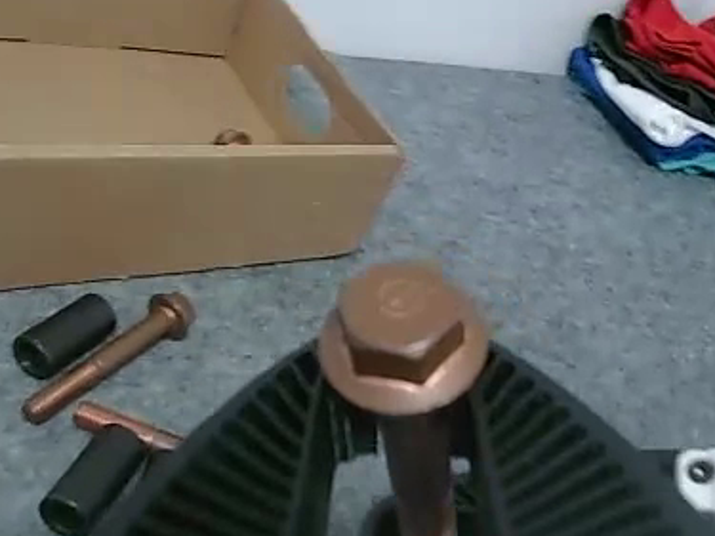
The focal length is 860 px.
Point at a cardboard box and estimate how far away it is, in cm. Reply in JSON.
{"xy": [69, 69], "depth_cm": 46.3}
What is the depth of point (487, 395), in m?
0.10
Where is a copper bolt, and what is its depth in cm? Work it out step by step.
Location: (172, 315)
Endpoints: (23, 404), (190, 303)
Span in pixels = √((190 - 23)² + (404 - 303)²) = 195 px
Real span ≈ 7.1 cm
Depth = focal length × real span / span in pixels = 860 × 7.1 / 195 = 31.3 cm
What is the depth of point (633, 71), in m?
0.69
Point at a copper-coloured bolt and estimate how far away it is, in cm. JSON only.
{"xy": [90, 416], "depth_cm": 30.2}
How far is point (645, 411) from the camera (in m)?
0.44
